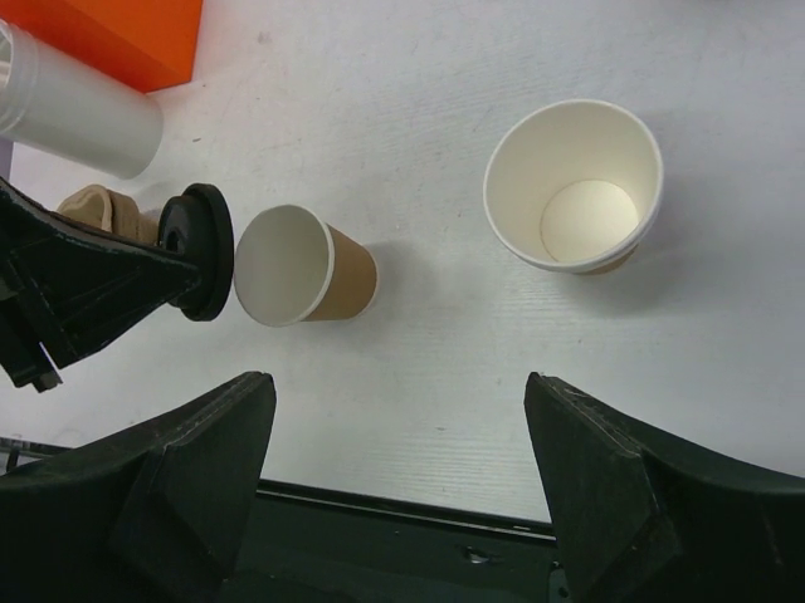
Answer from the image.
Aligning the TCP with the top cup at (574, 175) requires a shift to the right.
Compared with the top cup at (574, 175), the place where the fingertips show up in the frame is lower.
